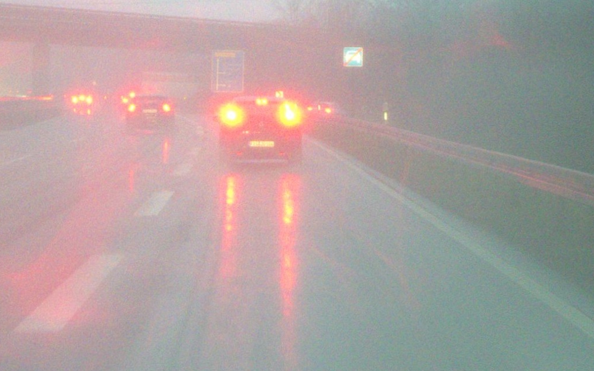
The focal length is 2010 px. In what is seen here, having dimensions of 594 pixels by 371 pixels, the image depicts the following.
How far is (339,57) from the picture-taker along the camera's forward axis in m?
63.8

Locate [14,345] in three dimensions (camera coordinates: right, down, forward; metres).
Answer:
(-2.05, 1.15, 14.65)

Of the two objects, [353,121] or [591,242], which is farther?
[353,121]

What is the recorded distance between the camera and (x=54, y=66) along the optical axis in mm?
64176

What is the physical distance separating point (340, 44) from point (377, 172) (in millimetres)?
4210

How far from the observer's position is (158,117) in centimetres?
7009

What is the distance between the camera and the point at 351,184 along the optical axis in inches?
2518

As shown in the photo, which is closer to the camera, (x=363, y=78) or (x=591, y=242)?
(x=591, y=242)

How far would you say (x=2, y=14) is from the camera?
6393cm

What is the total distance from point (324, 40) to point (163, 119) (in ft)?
28.7

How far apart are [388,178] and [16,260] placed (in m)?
49.4

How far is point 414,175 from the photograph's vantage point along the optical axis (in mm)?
63788

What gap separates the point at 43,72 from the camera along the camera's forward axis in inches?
2529

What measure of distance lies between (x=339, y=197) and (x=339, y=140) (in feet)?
5.97

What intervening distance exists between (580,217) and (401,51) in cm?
4039

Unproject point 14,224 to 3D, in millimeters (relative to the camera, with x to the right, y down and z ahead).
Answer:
(-2052, 282, 14654)

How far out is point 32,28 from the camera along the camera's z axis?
64.1 m

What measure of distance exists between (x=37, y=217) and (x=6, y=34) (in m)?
50.0

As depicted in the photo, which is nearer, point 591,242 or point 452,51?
point 591,242

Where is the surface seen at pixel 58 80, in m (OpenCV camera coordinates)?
(-7.64, -3.35, 64.23)

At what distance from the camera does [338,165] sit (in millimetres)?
63879
